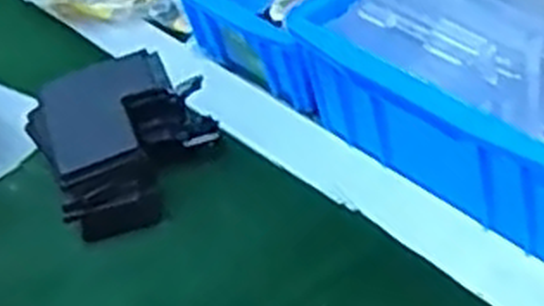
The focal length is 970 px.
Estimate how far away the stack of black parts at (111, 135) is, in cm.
55.2
